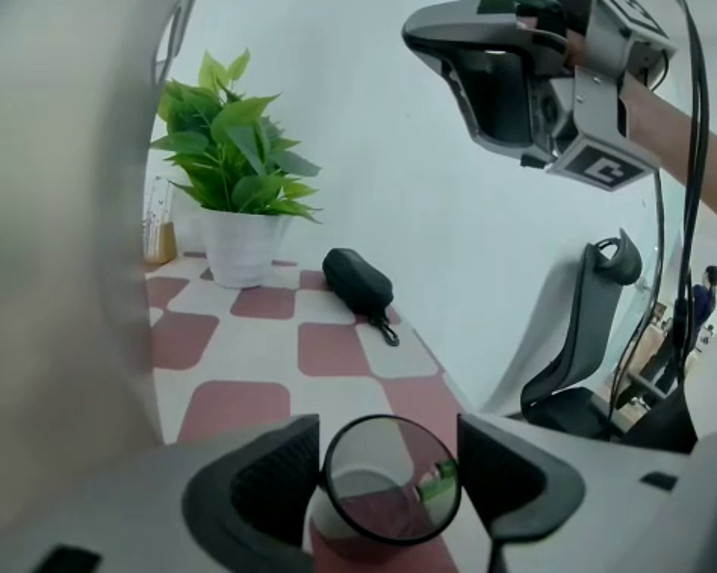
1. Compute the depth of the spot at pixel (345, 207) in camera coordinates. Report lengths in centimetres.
42.3 centimetres
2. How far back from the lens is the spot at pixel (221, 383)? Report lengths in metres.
0.152 metres
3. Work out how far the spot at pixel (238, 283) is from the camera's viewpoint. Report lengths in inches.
11.4 inches
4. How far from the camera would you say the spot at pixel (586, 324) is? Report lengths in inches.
24.2 inches
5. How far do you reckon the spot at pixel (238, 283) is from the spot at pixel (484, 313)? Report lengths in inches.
26.0 inches
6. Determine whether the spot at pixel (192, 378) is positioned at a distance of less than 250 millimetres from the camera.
Yes
